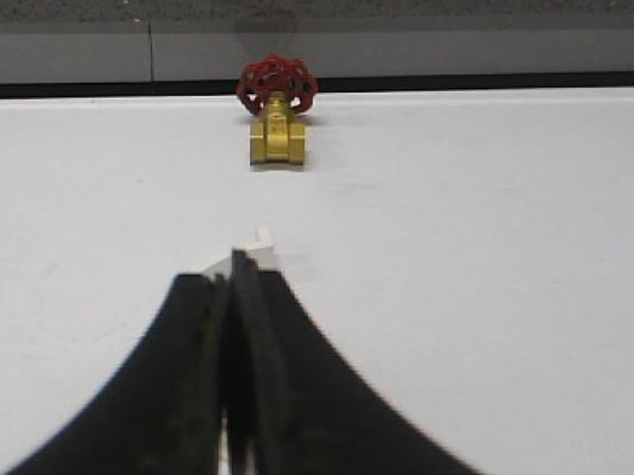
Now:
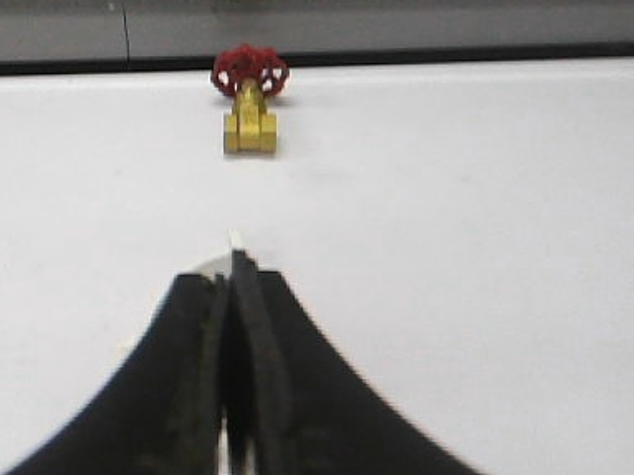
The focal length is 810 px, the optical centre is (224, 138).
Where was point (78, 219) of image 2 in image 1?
[96, 223]
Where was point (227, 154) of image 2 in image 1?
[254, 166]
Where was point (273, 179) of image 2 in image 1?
[302, 190]
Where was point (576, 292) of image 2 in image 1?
out of view
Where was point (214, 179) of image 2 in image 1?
[239, 190]
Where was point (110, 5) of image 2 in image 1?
[135, 20]
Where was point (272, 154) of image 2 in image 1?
[301, 166]
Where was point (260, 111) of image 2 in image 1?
[289, 121]
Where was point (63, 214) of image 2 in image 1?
[80, 218]
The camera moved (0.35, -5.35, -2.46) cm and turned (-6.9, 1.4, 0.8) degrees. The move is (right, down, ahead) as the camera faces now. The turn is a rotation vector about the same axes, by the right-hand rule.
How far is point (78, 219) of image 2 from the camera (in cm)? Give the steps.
Same point in image 1: (96, 223)
Lens distortion: small
With the camera's turn undone = (96, 223) rotated by (6.9, -1.4, -0.8) degrees = (77, 127)
Parallax in y = 127 - 219 = -92 px
Pixels from centre = 127 - 138 = -11 px
Depth = (focal length * move down - pixels from centre * move ahead) / parallax = (810 * (-5.35) - (-11) * (-2.46)) / (-92) = (-4333.5 - 27.06) / (-92) = -4360.56 / (-92) = 47.4 cm
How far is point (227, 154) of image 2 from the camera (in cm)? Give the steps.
Same point in image 1: (254, 166)
Lens distortion: small
With the camera's turn undone = (254, 166) rotated by (6.9, -1.4, -0.8) degrees = (234, 68)
Parallax in y = 68 - 154 = -86 px
Pixels from centre = 68 - 138 = -70 px
Depth = (focal length * move down - pixels from centre * move ahead) / parallax = (810 * (-5.35) - (-70) * (-2.46)) / (-86) = (-4333.5 - 172.2) / (-86) = -4505.7 / (-86) = 52.4 cm
